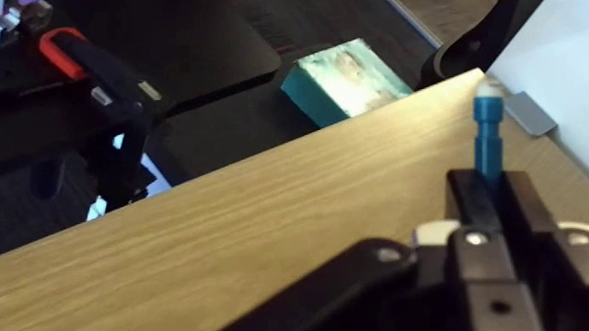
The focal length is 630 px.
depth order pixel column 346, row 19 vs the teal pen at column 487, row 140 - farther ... Pixel column 346, row 19
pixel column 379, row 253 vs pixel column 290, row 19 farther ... Pixel column 290, row 19
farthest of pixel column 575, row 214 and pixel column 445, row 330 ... Pixel column 575, row 214
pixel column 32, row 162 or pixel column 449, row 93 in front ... Pixel column 32, row 162
